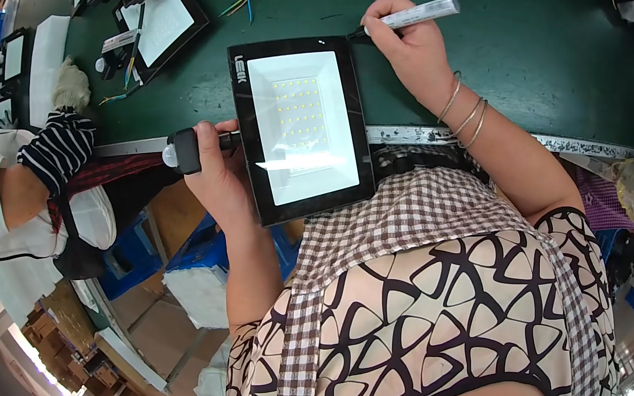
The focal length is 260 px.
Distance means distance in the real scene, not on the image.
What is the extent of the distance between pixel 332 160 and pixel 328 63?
10.6cm

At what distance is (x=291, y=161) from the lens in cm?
26.6

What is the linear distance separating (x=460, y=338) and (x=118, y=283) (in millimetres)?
1740

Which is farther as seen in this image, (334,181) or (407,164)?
(407,164)

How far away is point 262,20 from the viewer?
0.882 feet

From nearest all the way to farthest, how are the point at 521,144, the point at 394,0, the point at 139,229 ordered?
1. the point at 394,0
2. the point at 521,144
3. the point at 139,229

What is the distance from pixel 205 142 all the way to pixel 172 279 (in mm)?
763

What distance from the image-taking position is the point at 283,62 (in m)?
0.243

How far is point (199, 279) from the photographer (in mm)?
757

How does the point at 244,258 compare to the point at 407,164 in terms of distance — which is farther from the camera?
the point at 407,164

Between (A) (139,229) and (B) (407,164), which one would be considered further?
(A) (139,229)

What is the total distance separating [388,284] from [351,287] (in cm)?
2.4

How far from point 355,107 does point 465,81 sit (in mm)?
145

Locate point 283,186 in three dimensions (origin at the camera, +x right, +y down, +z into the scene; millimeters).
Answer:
(-34, -11, 261)

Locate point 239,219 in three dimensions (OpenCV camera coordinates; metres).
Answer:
(-0.075, 0.021, 0.248)

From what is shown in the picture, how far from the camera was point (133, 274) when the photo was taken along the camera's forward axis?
1308mm

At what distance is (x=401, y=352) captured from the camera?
0.144 m

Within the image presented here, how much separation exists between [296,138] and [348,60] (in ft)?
0.340

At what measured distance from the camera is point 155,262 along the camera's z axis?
1413 mm

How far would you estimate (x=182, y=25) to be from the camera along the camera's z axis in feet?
0.857

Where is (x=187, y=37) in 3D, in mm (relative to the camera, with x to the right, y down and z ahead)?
(-170, -207, 263)

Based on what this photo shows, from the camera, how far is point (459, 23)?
0.230 metres

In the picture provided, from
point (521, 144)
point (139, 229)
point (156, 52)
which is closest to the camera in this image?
point (521, 144)
